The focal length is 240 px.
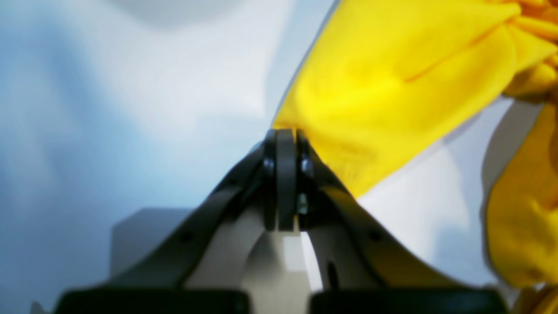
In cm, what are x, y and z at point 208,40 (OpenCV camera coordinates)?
(-4.0, -6.4, 12.6)

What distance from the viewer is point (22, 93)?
114mm

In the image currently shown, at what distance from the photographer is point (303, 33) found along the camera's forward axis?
0.133 meters

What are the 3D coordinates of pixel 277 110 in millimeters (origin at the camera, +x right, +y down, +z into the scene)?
(-3, -27, 129)

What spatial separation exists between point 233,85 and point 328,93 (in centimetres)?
5.1

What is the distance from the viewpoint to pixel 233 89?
12.7 cm

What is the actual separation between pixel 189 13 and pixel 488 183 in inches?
7.82

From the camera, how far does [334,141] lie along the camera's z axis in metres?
0.124

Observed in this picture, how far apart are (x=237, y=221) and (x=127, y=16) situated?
123 millimetres

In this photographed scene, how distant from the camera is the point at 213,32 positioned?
127mm

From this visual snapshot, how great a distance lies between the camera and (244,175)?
3.46 inches

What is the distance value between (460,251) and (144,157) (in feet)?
0.603

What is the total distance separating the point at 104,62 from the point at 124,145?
0.043 m

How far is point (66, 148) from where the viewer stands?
0.386 ft

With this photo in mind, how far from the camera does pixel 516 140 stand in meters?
0.145

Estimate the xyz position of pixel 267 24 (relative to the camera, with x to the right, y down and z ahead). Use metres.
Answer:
(-0.009, -0.075, 0.130)

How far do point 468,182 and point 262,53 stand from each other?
0.472 ft

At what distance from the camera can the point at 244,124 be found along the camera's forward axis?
126 millimetres
